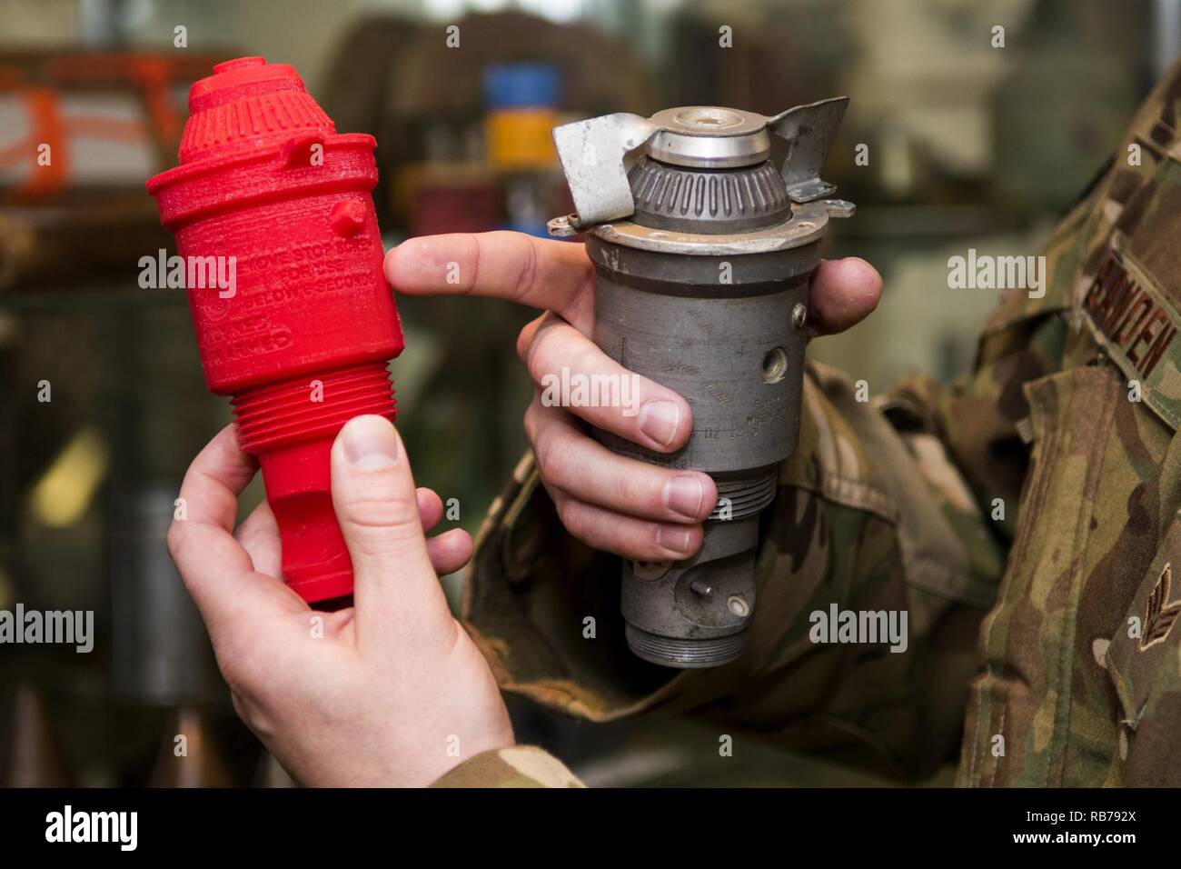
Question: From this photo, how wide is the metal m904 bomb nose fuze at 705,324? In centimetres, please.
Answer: about 7.1 cm

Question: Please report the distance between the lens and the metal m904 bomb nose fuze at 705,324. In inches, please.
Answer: about 25.7 in

